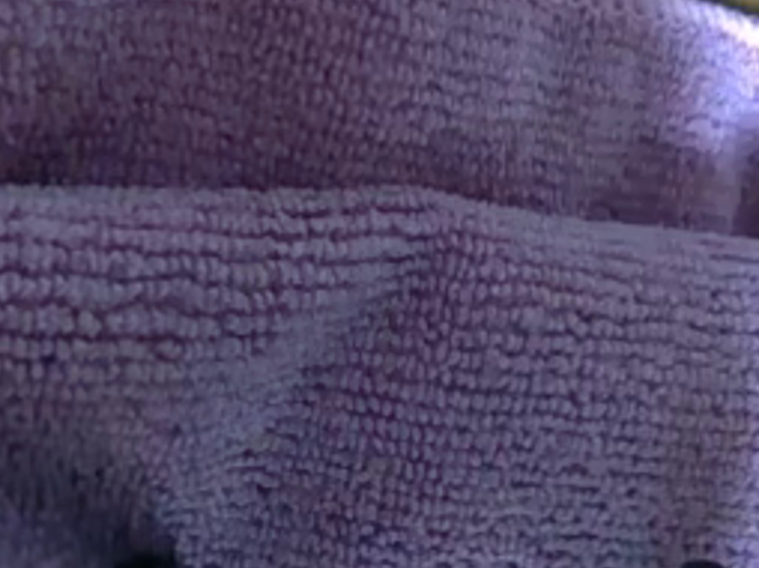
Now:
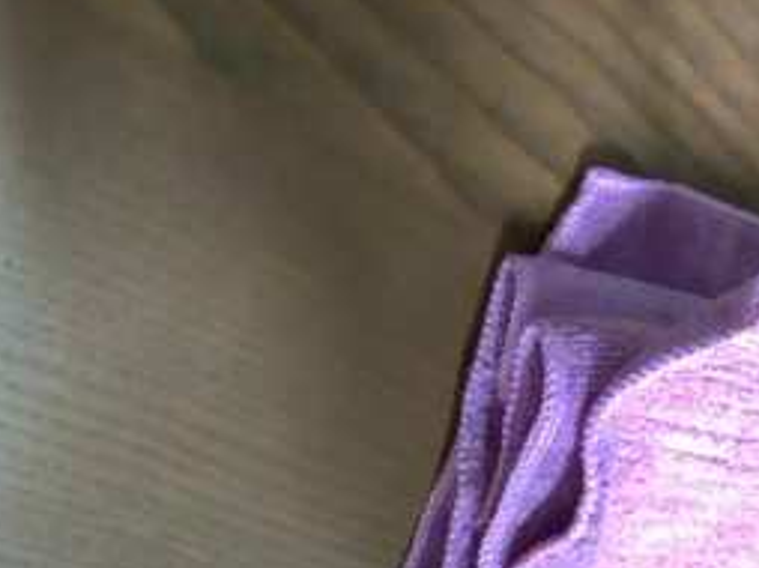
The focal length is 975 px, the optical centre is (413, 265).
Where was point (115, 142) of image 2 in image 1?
out of view
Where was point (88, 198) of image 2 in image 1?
out of view
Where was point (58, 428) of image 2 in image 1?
out of view
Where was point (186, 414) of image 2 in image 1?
out of view
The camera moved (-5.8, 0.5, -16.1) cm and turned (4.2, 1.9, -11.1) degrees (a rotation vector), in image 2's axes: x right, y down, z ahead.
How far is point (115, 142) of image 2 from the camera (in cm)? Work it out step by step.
Match in image 1: out of view, so can't triangulate
Depth by eye: about 20.0 cm
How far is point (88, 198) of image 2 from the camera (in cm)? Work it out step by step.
Match in image 1: out of view, so can't triangulate
Depth by eye: about 20.1 cm
